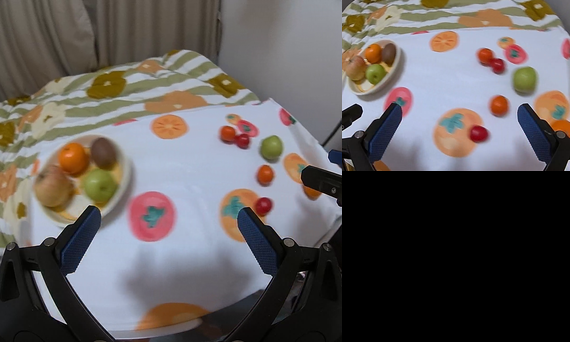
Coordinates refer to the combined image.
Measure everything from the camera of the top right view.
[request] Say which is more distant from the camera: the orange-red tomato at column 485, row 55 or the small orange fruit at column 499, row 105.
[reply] the orange-red tomato
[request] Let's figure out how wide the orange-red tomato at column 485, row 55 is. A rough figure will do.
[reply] 37 mm
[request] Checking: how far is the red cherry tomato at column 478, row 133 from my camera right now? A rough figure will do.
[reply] 207 mm
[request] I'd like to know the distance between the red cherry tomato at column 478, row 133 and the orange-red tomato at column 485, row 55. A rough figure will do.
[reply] 162 mm
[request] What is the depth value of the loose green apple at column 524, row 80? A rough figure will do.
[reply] 229 mm
